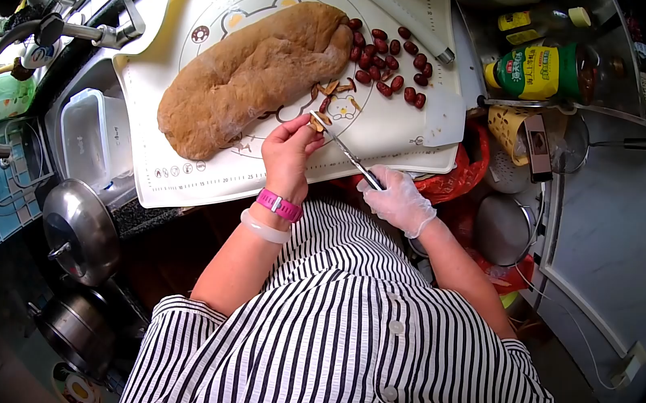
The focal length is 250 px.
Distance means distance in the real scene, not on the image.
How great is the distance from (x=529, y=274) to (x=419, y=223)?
0.597m

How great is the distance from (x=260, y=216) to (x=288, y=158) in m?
0.084

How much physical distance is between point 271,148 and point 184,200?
9.35 inches

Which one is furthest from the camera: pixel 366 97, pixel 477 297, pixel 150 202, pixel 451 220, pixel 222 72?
pixel 451 220

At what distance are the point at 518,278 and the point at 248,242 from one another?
0.829 m

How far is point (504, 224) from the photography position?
1.958 ft

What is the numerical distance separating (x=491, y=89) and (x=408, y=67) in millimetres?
172

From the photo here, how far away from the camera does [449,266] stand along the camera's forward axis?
0.303 meters

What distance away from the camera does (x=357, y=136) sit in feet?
1.384

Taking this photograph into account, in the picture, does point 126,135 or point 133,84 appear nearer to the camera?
point 133,84

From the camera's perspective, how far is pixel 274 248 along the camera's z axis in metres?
0.327

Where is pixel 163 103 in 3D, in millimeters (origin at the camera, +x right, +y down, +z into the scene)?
(-274, -173, 341)

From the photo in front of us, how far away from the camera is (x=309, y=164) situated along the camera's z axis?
0.429 m

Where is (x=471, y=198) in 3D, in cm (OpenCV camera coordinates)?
(54.0, -1.3, 78.8)

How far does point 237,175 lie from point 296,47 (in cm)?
24.3

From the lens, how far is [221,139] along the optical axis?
0.378 meters

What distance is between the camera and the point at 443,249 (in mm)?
308

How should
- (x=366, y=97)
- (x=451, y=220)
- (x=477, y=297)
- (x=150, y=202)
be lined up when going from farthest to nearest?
(x=451, y=220)
(x=150, y=202)
(x=366, y=97)
(x=477, y=297)

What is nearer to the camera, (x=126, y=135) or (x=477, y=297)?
(x=477, y=297)

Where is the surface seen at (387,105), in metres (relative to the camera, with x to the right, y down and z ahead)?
(0.114, -0.168, 0.402)

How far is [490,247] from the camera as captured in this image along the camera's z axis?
2.150 ft

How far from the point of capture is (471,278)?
0.288 m

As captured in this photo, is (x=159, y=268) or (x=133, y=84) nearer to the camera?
(x=133, y=84)
